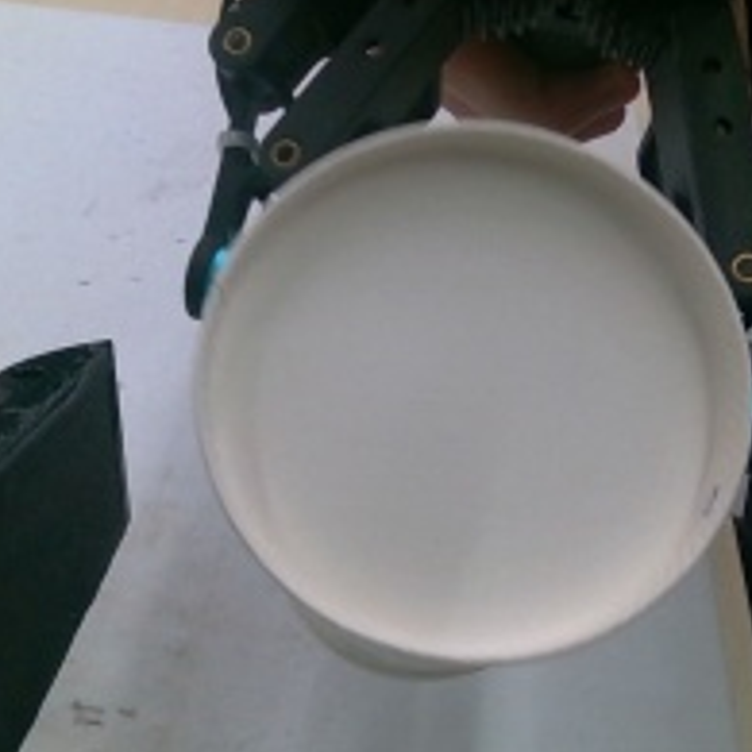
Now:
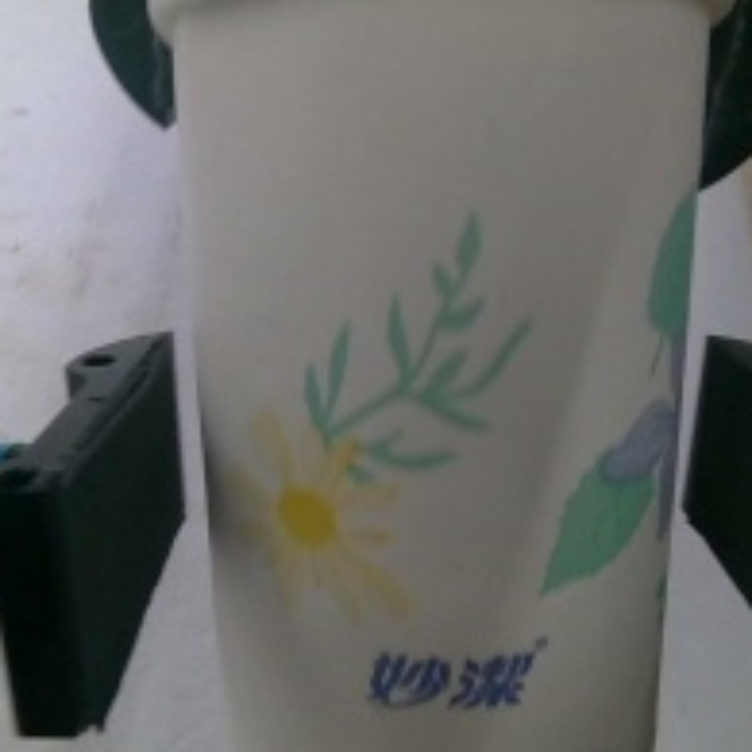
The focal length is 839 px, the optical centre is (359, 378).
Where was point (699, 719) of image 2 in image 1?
out of view
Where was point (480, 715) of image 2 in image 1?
out of view
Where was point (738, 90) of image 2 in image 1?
moved
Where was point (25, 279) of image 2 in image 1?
hidden
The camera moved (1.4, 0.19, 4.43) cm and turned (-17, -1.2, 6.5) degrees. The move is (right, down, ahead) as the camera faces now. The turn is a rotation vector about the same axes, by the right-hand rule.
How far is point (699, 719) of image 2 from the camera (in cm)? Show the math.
In image 1: out of view, so can't triangulate
Estimated depth ≈ 15.4 cm
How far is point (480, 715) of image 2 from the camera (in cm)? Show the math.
In image 1: out of view, so can't triangulate
Estimated depth ≈ 7.3 cm
